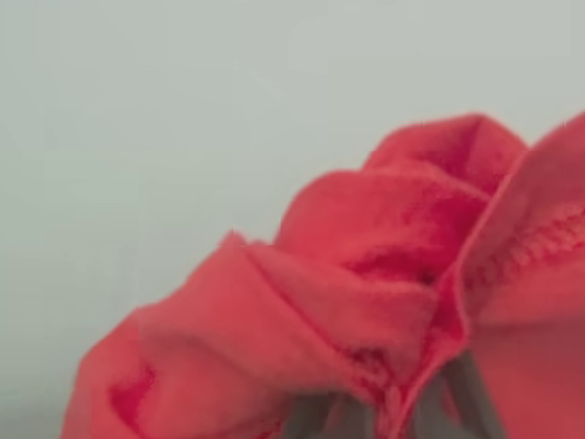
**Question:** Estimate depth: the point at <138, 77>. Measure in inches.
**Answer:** 20.6 in

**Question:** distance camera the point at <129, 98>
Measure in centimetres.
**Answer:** 52.9 cm

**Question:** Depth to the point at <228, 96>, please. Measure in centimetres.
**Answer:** 52.2 cm

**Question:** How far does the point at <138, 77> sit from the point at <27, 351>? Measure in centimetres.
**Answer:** 25.5 cm

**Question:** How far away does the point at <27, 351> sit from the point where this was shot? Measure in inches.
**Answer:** 24.7 in

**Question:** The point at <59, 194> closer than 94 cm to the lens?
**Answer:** Yes

